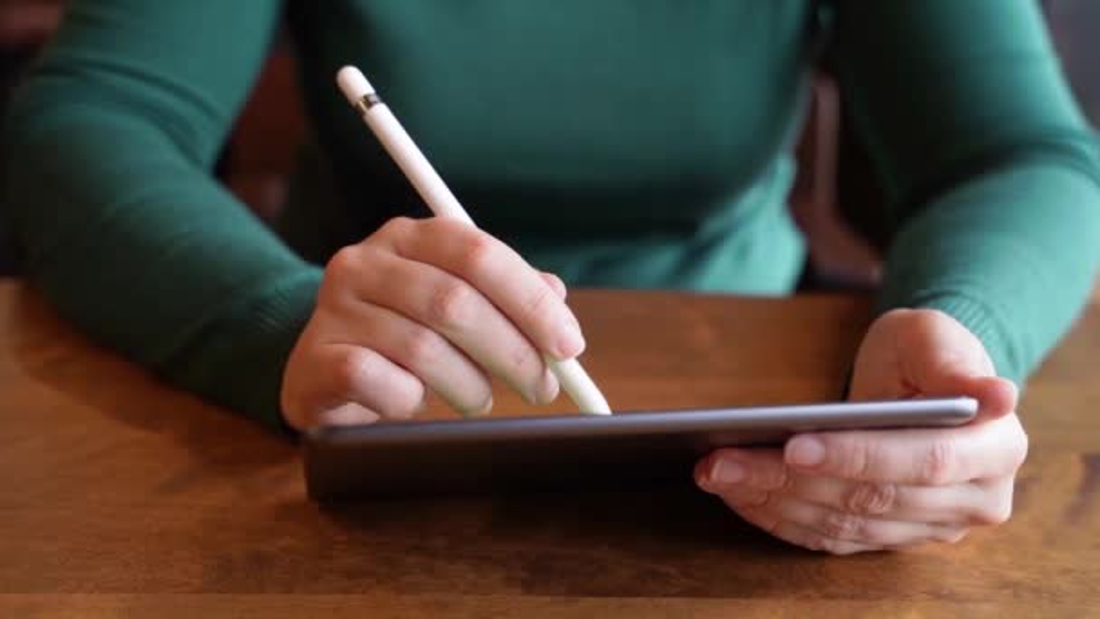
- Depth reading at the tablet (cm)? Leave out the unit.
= 57.1
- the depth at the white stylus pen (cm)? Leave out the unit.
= 64.1
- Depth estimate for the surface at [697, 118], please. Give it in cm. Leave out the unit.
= 91.2
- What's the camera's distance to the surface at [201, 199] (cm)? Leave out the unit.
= 76.8
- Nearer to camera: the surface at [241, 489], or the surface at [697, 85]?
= surface at [241, 489]
